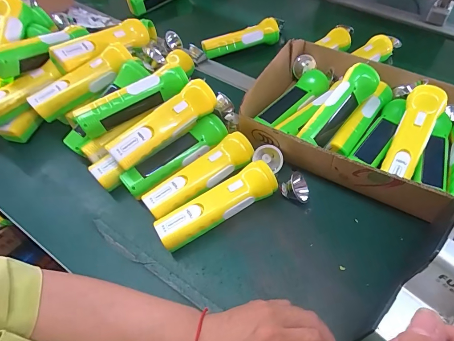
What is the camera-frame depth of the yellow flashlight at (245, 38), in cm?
64.5
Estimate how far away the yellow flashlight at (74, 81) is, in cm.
47.3
